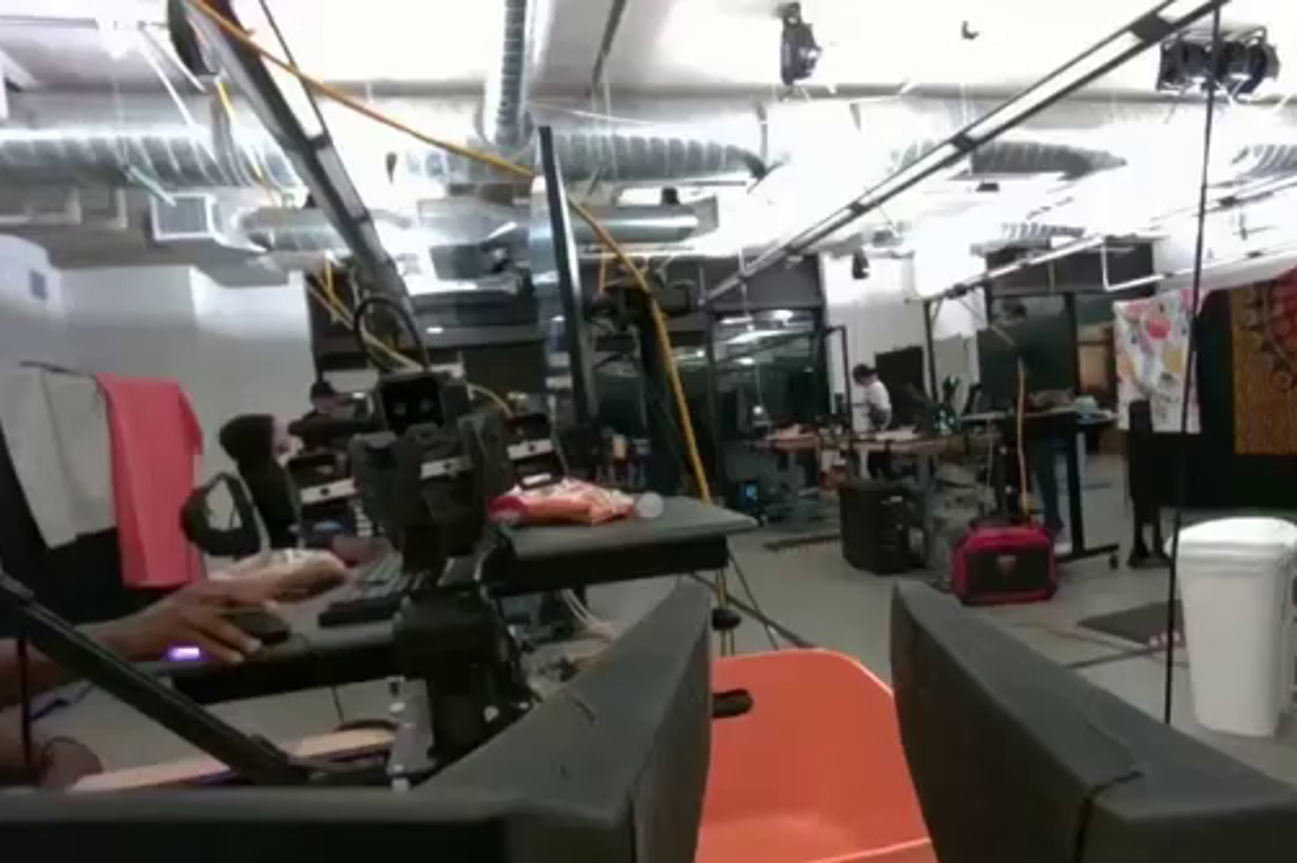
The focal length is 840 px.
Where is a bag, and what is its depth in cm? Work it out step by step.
Pixel: (1003, 572)
Endpoints: (954, 564), (1055, 564)
Apparent size = 1055 − 954 = 101 px
Physical size ≈ 46.7 cm
Distance from the camera = focal length × physical size / apparent size = 840 × 46.7 / 101 = 388.4 cm
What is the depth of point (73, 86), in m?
3.670
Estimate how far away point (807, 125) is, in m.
4.607
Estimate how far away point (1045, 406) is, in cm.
434.8
